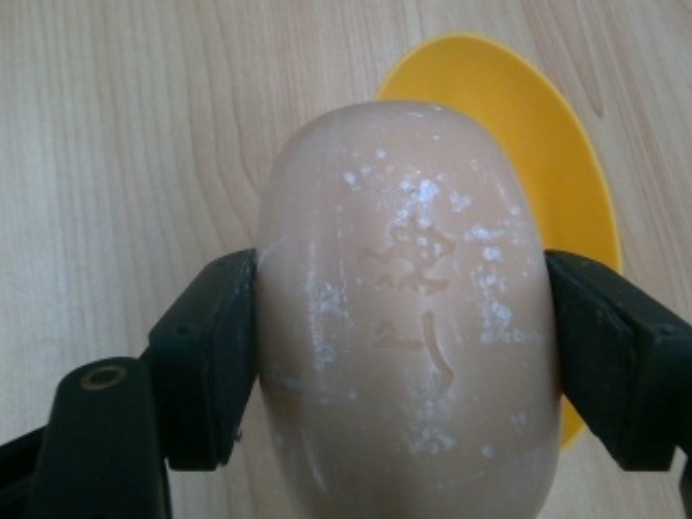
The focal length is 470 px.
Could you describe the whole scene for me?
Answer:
Two black gripper fingers are holding a smooth, rounded, peach-colored bar that looks like soap, with engraved marks and whitish specks on its surface. Behind it is a yellow dish with a curved edge, resting on a light wood-grain surface.
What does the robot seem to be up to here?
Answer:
Moving a bar of soap
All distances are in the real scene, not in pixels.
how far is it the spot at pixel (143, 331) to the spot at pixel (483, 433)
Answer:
Somewhere around 140 mm.
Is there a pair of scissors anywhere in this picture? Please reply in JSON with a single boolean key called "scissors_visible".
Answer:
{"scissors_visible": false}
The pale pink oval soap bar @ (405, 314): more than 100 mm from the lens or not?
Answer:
no
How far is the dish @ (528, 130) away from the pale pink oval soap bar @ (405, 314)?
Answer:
Estimated: 103 mm.
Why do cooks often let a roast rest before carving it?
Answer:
Resting helps the meat hold on to its juices when it's sliced.
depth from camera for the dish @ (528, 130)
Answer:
The depth is 150 mm.
